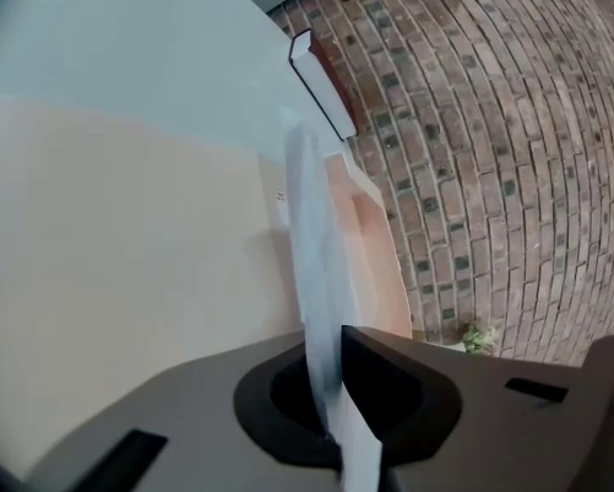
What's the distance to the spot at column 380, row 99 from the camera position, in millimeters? 410
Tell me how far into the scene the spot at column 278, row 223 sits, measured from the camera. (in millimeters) 162
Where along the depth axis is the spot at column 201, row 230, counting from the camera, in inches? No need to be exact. 4
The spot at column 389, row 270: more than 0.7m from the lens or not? no
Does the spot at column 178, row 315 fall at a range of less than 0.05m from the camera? no
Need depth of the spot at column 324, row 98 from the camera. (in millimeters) 312
